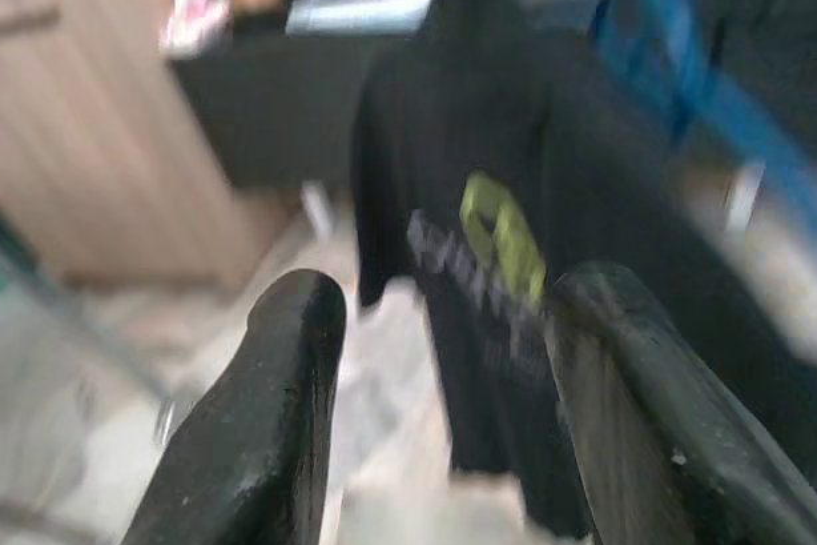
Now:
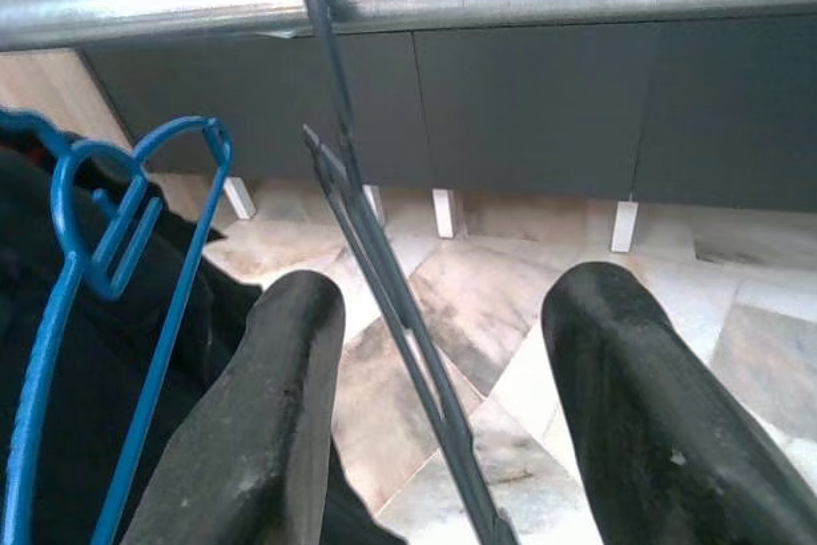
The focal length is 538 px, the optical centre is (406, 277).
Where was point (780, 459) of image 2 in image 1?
on the gripper
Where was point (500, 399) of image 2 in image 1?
hidden
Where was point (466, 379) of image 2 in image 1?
hidden
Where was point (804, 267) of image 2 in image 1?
out of view
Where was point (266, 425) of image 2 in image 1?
on the gripper
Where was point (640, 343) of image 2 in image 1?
on the gripper
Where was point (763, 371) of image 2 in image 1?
out of view
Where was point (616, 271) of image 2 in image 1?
on the gripper
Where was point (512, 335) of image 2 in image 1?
hidden
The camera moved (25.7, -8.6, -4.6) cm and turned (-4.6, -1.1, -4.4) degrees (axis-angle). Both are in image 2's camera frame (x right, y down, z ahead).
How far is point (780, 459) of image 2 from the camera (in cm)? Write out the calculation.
In image 1: it moves with the camera, so can't triangulate
Estimated depth ≈ 6.4 cm
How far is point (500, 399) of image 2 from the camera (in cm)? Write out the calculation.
In image 1: hidden, so can't triangulate
Estimated depth ≈ 95.8 cm
